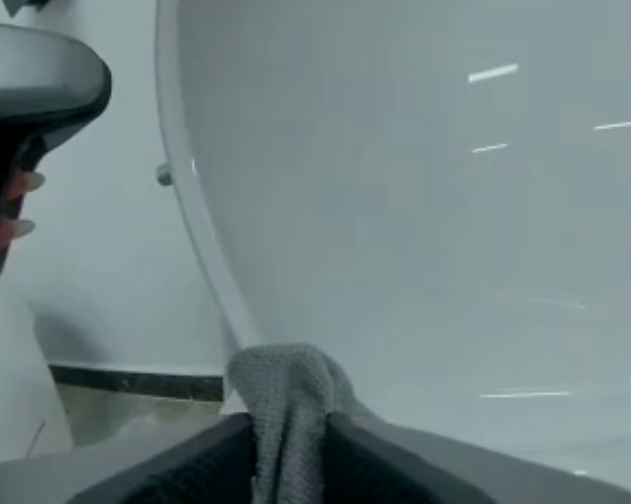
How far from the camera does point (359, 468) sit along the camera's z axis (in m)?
0.083

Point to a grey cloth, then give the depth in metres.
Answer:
(289, 498), 0.090 metres

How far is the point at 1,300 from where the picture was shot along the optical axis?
1.657 feet

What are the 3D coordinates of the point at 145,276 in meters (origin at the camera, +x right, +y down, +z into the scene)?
(-0.385, 0.055, 0.693)

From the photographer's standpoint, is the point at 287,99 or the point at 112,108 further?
the point at 112,108

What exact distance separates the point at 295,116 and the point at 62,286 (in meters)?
0.919

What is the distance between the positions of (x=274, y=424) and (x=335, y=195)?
0.376ft

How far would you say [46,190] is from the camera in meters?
0.649

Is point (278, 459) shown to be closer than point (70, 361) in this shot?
Yes

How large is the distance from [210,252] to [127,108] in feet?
1.791

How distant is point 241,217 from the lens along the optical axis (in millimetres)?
179

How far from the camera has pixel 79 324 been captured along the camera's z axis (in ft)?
2.653

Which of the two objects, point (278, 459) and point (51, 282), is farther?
point (51, 282)

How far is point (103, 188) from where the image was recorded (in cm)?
62.3

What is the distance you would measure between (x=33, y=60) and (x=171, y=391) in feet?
3.026

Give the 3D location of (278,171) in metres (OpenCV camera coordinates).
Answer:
(-0.020, -0.043, 0.174)

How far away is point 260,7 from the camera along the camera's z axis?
164 millimetres

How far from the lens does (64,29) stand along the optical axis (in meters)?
0.498
